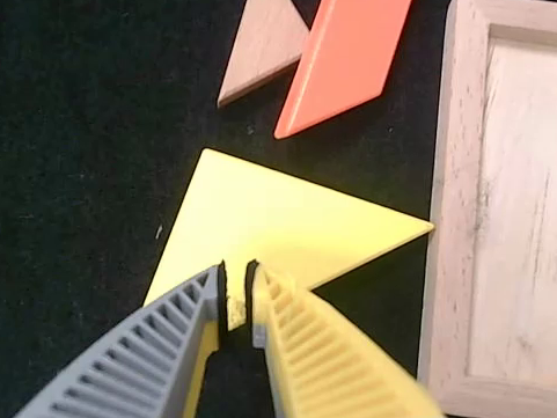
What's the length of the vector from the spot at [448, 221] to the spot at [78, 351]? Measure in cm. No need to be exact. 11 centimetres.
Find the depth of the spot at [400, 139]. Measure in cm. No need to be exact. 16 centimetres.
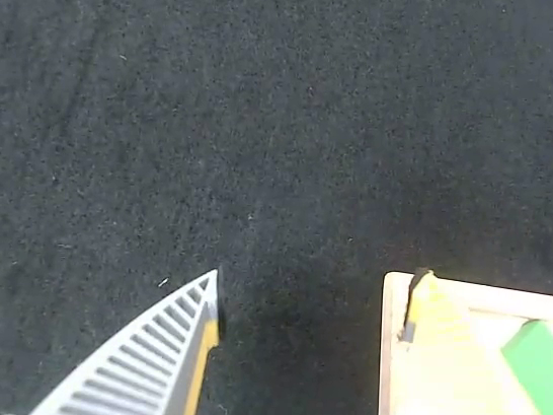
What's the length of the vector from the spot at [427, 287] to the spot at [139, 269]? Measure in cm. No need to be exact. 10 centimetres.
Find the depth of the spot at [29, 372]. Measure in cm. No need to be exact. 15 centimetres.
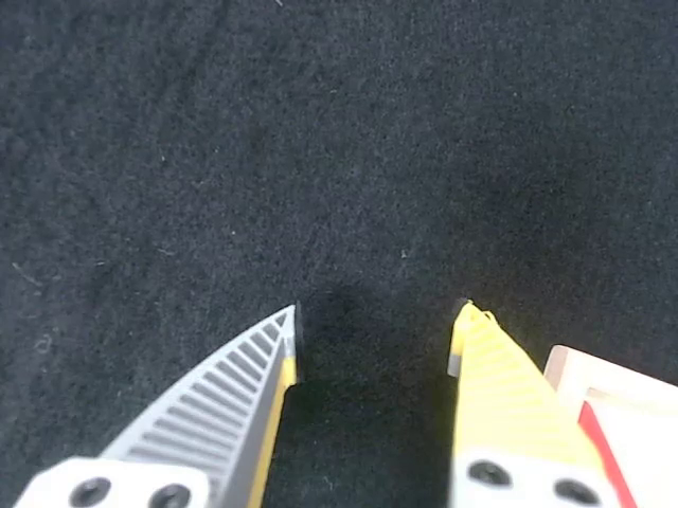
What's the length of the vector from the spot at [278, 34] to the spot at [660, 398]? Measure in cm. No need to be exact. 15 centimetres.
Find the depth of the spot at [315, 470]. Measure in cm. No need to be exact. 14 centimetres.
